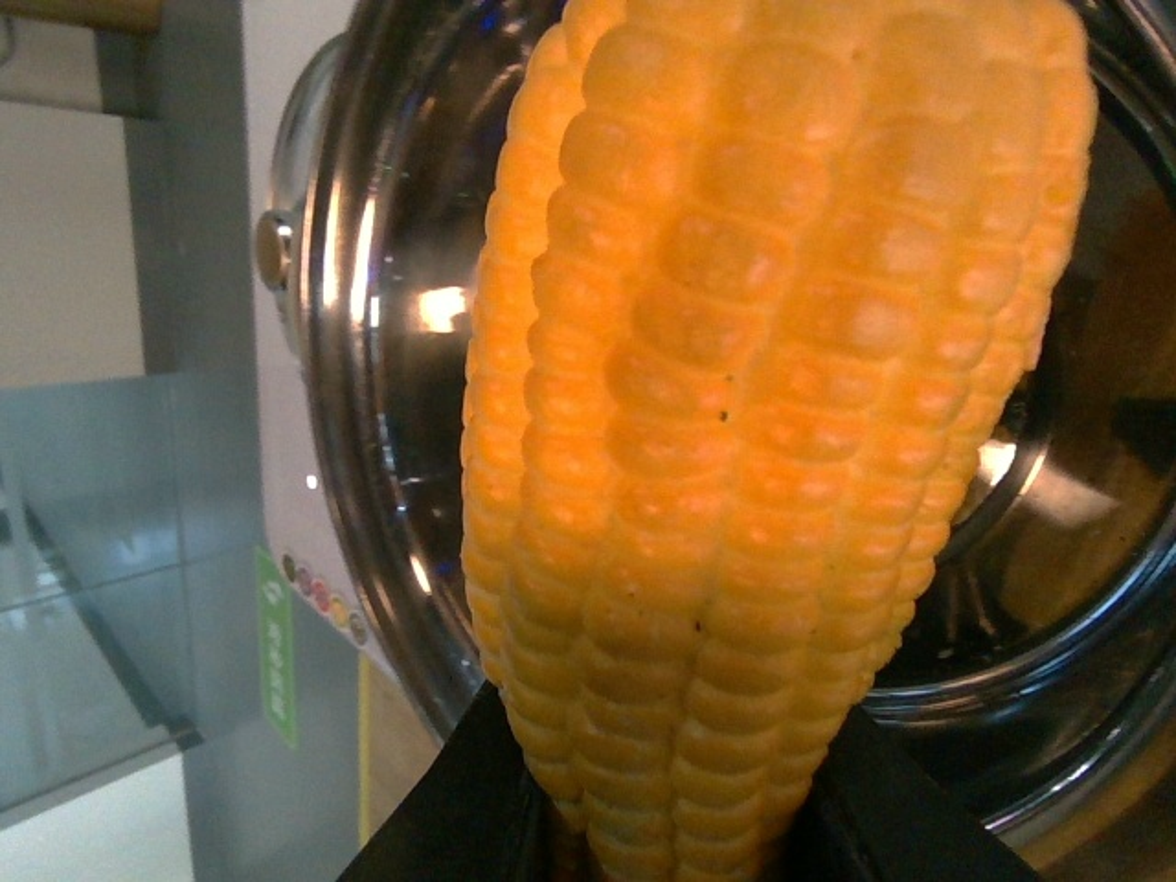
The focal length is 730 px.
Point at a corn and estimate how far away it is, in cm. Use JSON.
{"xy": [781, 221], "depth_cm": 5.3}
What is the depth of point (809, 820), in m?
0.067
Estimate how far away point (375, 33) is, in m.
0.173
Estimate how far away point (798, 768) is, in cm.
6.5
